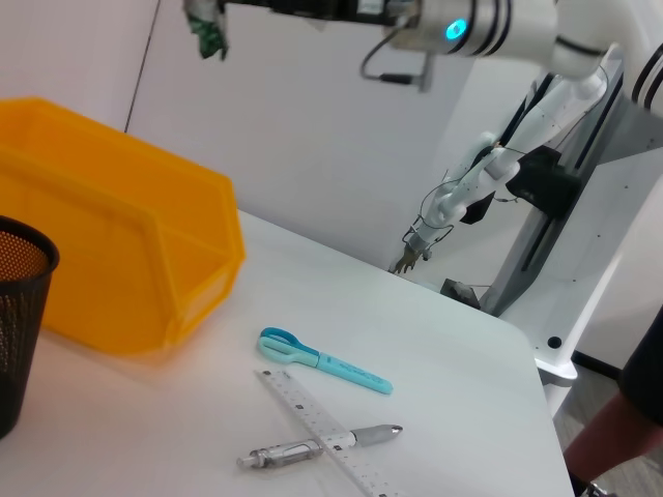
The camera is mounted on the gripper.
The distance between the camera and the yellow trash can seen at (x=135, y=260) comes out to 41.5 cm.
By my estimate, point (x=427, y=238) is 222.5 cm from the camera.
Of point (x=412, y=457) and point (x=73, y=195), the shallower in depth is point (x=73, y=195).
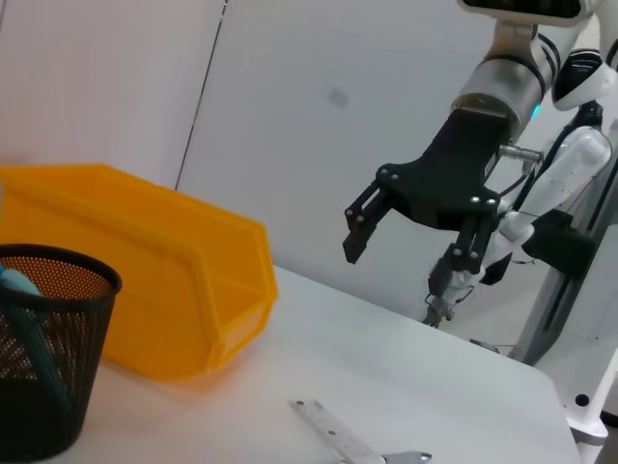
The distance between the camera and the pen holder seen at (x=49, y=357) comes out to 33.3 cm.
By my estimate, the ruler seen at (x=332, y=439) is 46.7 cm from the camera.
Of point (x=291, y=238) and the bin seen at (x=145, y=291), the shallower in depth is the bin seen at (x=145, y=291).
